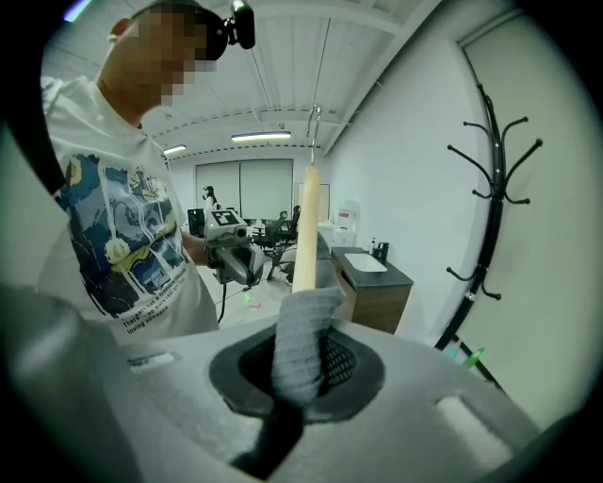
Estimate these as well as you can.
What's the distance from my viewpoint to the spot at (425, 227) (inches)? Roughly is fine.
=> 33
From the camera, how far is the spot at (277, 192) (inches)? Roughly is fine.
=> 185
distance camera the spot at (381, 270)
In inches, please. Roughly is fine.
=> 43
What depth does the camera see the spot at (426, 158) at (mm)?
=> 755
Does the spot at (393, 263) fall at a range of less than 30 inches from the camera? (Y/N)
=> N
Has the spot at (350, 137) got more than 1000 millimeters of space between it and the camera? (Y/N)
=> Y
